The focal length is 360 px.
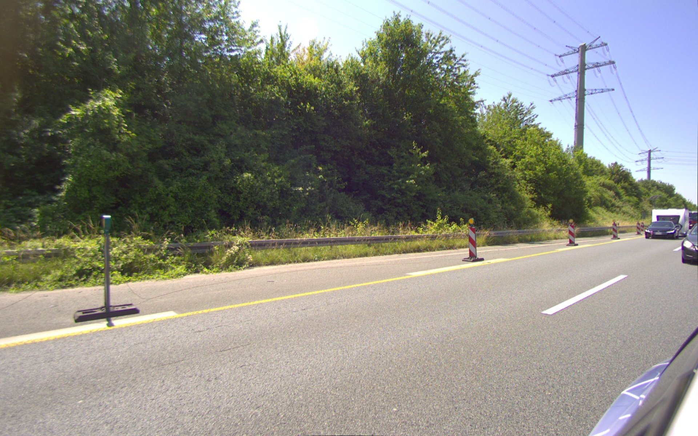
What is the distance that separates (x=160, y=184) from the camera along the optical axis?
1259cm

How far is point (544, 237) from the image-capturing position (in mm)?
25115

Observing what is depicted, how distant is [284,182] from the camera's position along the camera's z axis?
55.5 ft

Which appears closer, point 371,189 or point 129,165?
point 129,165

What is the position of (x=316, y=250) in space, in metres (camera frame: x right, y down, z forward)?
(-1.04, 1.30, 13.35)

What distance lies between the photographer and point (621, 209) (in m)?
60.8

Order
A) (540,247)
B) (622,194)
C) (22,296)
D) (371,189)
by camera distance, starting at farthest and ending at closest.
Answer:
(622,194), (371,189), (540,247), (22,296)

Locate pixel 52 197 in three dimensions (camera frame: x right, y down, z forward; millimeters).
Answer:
(-8835, -474, 10919)

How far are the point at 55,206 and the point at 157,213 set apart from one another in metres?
2.80

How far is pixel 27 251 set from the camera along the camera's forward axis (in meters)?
8.06

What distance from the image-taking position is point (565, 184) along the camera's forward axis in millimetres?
33103

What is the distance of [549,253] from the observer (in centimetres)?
1539

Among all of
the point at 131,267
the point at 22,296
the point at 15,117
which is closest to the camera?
the point at 22,296

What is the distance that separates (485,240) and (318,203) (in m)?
9.66

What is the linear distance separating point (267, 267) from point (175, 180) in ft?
17.9

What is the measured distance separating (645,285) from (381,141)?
60.3 ft

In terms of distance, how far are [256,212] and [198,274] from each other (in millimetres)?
6186

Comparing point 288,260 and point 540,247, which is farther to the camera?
point 540,247

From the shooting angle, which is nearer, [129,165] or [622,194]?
[129,165]

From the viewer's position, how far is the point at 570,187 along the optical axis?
35.9 metres

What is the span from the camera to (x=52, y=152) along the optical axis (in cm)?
1204

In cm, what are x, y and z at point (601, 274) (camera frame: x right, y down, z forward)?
(680, 155, 953)

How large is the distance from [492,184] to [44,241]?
1099 inches
